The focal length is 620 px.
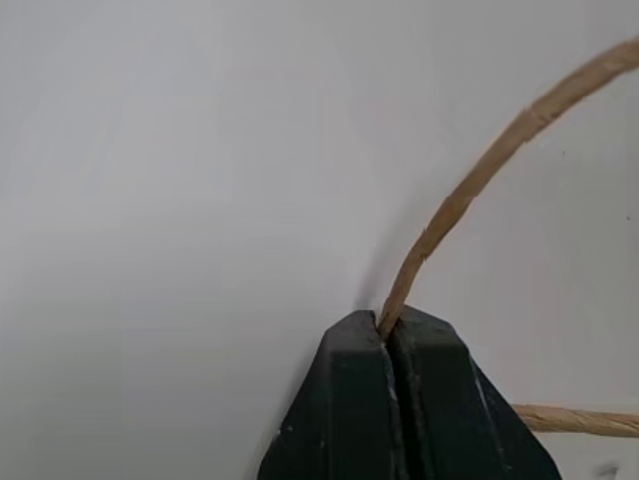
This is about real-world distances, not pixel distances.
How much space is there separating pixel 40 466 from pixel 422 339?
5.4 cm

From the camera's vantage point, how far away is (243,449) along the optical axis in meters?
0.090

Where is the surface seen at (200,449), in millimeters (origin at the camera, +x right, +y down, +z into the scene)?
(-17, 30, 88)

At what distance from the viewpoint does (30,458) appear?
0.266ft

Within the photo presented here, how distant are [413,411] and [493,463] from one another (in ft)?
0.033

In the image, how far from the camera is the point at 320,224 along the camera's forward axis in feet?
0.335

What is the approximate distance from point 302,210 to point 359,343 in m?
0.030

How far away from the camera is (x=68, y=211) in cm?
8.9

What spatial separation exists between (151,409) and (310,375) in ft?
0.086

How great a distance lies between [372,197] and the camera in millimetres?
106

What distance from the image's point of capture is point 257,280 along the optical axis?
0.316ft

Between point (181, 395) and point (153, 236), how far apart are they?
0.078 feet

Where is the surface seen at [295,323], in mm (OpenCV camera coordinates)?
(-4, 13, 97)

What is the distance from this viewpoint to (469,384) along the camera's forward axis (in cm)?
7.1

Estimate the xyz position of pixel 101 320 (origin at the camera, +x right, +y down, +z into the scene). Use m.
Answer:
(-0.031, 0.012, 0.088)

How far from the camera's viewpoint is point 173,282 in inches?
3.63

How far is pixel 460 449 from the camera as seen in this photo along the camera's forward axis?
0.063 m
